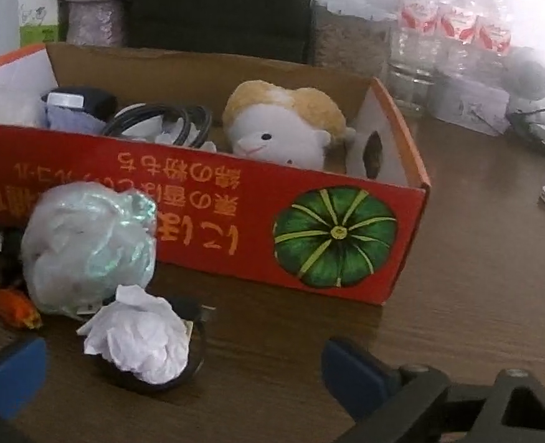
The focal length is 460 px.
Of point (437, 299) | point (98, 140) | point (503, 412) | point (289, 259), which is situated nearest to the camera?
point (503, 412)

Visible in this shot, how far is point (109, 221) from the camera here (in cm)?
18.2

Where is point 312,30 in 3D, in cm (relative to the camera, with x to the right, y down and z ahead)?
(6.2, -25.8, 59.3)

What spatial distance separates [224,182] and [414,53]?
495 mm

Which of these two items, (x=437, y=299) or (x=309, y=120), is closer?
(x=437, y=299)

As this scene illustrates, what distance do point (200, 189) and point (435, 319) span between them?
0.145 m

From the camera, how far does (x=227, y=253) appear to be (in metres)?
0.234

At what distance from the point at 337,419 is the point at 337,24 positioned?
52.9cm

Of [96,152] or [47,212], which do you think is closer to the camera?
[47,212]

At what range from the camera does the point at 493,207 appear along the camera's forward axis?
382 mm

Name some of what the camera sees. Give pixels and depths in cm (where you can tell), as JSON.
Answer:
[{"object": "crumpled white paper", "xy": [142, 335], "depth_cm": 16.3}, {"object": "coiled cable", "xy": [161, 121]}, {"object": "orange cardboard box", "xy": [161, 217], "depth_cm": 22.5}, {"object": "plush toy", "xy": [278, 129], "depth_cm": 31.3}, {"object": "shiny crumpled bag", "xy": [88, 253], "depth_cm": 17.5}]

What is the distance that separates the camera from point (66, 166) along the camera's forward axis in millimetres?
214

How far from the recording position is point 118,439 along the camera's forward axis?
0.152 meters

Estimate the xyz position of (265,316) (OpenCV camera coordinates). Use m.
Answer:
(-0.003, 0.046, 0.225)

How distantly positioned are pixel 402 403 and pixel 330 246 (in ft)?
0.485

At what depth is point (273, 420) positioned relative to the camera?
174mm

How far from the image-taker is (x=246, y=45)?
60.7 centimetres

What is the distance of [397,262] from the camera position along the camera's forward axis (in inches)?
8.89
